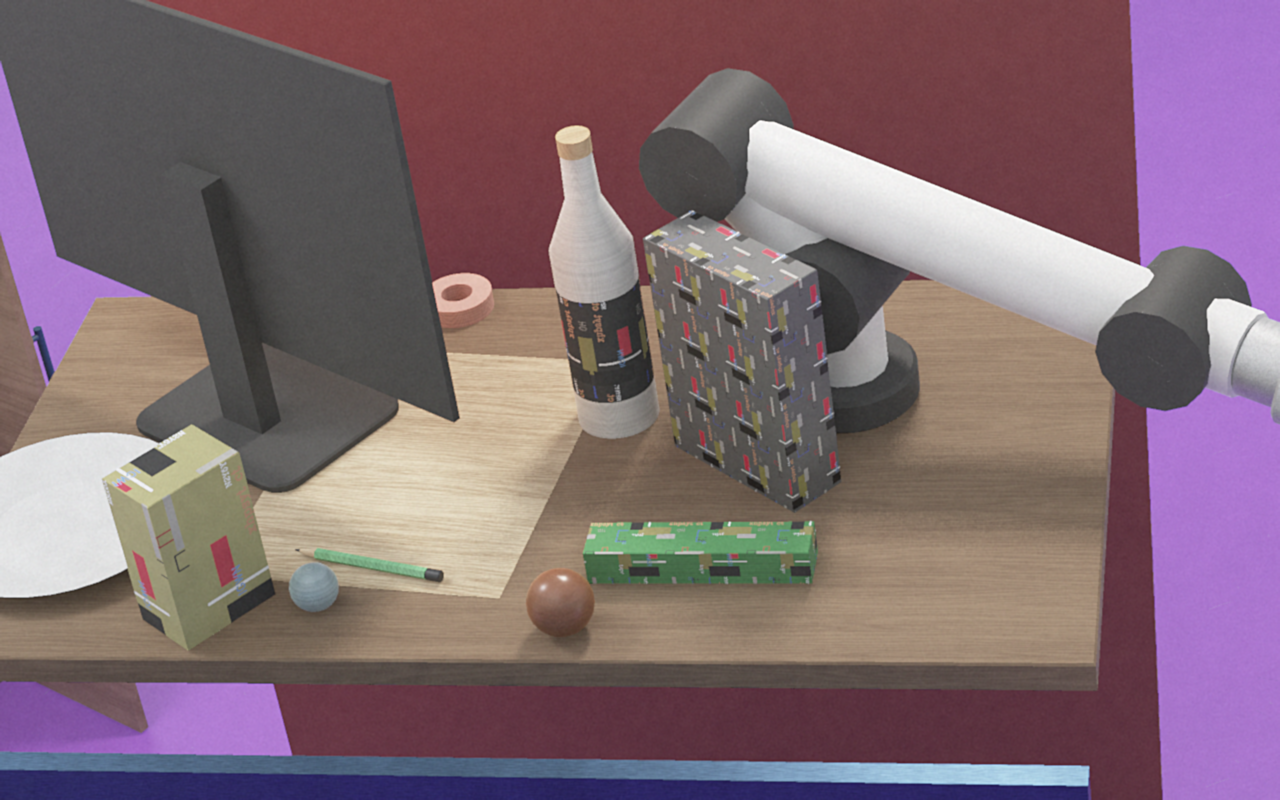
Looking at this photo, what's the depth of the box @ (744, 359)? 2.54 m
Estimate the ball @ (313, 587)'s real width, not how big it looks in the image. 0.04 m
What's the range from the camera to the ball @ (313, 587)? 2.55 m
